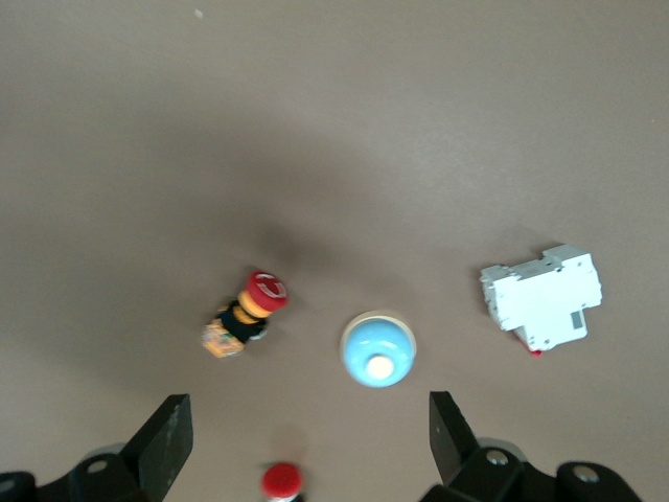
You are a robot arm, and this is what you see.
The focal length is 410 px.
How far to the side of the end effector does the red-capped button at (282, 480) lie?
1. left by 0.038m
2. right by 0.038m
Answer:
1
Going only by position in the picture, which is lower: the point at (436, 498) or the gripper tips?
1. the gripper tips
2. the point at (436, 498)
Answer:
2
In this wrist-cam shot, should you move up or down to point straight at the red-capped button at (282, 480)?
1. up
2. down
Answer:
2
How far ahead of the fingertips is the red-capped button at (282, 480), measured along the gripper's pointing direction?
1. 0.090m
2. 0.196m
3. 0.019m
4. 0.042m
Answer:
2
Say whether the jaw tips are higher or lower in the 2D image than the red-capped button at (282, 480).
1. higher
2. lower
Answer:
1
